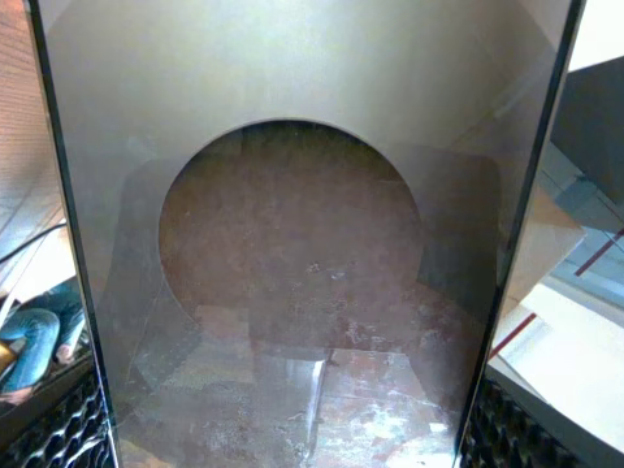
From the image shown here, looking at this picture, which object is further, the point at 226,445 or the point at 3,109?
the point at 3,109

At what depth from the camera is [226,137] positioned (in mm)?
65

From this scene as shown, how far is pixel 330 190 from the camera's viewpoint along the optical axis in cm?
6.9

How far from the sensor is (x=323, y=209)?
7.1 cm

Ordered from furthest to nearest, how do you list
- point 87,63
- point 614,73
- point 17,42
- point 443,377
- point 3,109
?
point 614,73
point 3,109
point 17,42
point 443,377
point 87,63

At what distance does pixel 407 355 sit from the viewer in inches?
3.29

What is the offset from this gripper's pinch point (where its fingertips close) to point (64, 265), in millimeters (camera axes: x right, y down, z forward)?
(-434, 23, 628)

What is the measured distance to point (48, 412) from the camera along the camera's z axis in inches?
2.74

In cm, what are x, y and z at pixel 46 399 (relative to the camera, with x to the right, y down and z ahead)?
(-4.7, 2.9, 7.2)

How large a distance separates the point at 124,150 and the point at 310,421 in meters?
0.066

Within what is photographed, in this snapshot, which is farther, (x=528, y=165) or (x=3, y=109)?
(x=3, y=109)

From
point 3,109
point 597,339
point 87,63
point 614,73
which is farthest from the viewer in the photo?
point 597,339

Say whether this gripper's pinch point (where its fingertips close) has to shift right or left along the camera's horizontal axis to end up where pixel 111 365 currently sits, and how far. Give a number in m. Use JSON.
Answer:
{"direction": "left", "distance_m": 0.034}

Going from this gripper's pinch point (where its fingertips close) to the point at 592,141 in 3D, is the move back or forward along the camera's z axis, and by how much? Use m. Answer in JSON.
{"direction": "forward", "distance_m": 0.764}

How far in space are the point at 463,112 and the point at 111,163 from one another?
2.19 inches

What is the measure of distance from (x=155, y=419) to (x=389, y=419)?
0.051 metres

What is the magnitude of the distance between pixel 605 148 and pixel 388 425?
3.160 ft

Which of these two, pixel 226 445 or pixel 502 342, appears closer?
pixel 226 445

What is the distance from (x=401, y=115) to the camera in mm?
64

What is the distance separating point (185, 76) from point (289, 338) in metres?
0.050

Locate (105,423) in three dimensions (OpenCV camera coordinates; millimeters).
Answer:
(-45, 42, 90)

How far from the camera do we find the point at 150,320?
7.9 centimetres

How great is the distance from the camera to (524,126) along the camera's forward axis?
0.217ft

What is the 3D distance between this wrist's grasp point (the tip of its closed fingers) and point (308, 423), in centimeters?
1.0

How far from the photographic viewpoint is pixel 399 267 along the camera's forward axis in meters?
0.075

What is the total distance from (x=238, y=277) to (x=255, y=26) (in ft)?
0.135

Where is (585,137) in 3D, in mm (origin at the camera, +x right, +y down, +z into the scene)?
(539, -192, 860)
